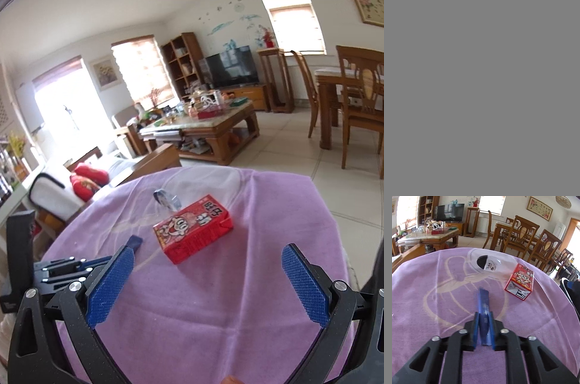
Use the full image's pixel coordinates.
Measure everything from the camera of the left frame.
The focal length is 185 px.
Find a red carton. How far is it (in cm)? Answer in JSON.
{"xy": [193, 230], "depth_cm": 20.8}
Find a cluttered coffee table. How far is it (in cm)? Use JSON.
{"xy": [205, 124], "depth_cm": 161.5}
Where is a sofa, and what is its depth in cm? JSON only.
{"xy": [56, 195], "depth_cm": 74.4}
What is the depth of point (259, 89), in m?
2.602
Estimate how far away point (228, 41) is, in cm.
265.3
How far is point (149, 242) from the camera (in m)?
0.251
